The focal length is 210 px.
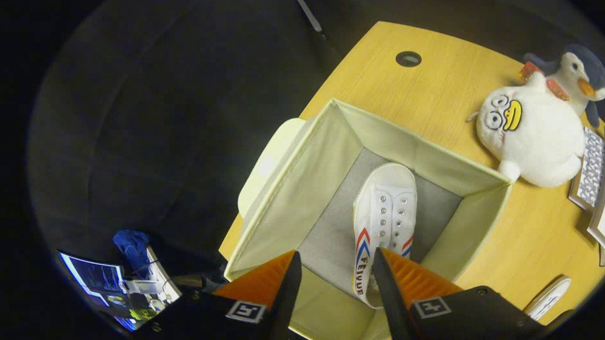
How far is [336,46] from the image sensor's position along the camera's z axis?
0.761 m

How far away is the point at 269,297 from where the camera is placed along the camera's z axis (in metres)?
0.087

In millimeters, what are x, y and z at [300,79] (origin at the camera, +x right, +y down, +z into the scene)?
(-22, -434, 822)

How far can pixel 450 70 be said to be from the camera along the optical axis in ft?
1.023

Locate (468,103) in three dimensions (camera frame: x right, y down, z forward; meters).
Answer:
(0.296, -0.142, 0.281)

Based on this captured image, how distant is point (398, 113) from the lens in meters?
0.341

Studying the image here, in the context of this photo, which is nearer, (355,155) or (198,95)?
(355,155)

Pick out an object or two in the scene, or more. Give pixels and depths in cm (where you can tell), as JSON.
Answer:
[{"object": "storage box", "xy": [329, 187], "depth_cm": 30.8}, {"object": "dark penguin plush", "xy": [582, 76]}, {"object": "yellow wooden table", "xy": [434, 90], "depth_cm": 32.0}, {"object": "white plush duck", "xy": [530, 134]}, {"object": "single white shoe", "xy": [384, 218]}]

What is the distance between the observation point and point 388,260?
0.117m

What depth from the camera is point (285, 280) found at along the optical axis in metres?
0.108

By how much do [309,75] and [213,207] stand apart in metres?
0.794

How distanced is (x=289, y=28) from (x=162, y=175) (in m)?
0.765

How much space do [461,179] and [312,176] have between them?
0.171m

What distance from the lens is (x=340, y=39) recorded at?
694 mm

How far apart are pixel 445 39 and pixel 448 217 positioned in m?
0.485

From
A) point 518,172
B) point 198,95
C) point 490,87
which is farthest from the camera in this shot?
point 198,95

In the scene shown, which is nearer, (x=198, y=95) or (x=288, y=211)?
(x=288, y=211)

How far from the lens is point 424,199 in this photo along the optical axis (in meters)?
0.276
